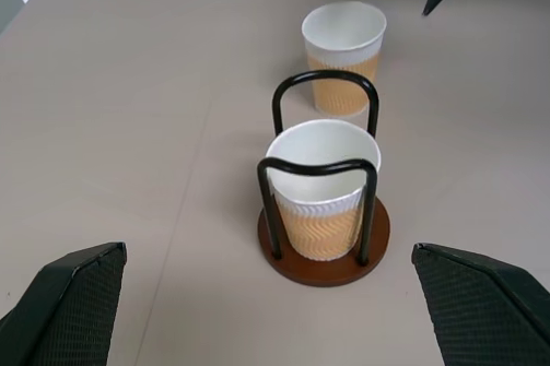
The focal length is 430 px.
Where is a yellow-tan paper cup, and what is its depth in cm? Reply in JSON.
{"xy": [344, 31], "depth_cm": 39.9}
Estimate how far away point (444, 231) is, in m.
0.33
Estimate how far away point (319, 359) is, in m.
0.29
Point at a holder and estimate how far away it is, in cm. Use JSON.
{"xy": [349, 268], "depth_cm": 31.9}
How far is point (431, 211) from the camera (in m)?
0.34
